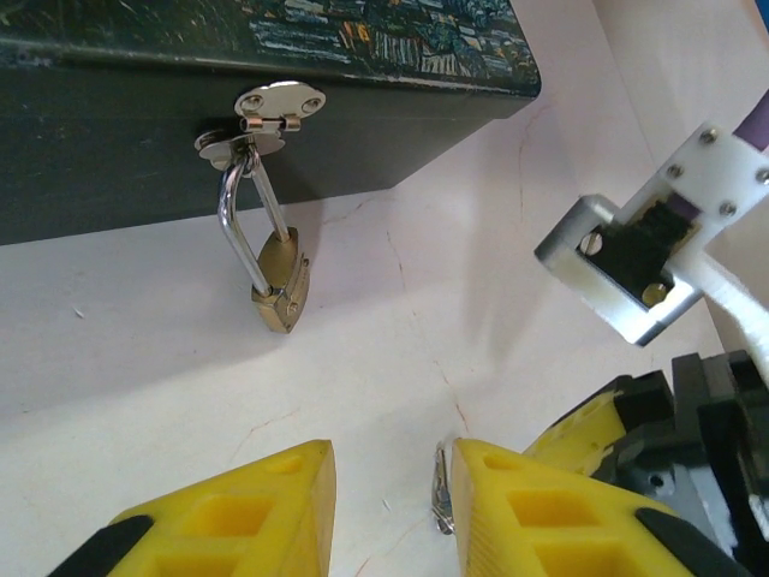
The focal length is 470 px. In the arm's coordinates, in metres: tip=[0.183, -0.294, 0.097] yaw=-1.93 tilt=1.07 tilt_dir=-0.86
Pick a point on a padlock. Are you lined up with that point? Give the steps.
Padlock: pixel (279, 273)
Spot straight below the gripper: (228, 473)
Offset right in the image ≈ -0.002 m
Offset up in the image ≈ 0.060 m
Image right, in the arm's axes = (cos(yaw), sin(yaw)) = (cos(-1.93), sin(-1.93)) = (-0.352, -0.936)
Image up, in the arm's axes = (-sin(yaw), cos(yaw)) = (0.936, -0.352)
Move = offset right × image right + offset up × image up = -0.002 × (-0.352, -0.936) + 0.060 × (0.936, -0.352) = (0.057, -0.019) m
Target = tip + move = (0.183, -0.294) + (0.057, -0.019) = (0.240, -0.313) m
Length of the move = √(0.057² + (-0.019)²) = 0.060 m
Lined up (within 0.02 m)? 0.060 ≥ 0.02, so no
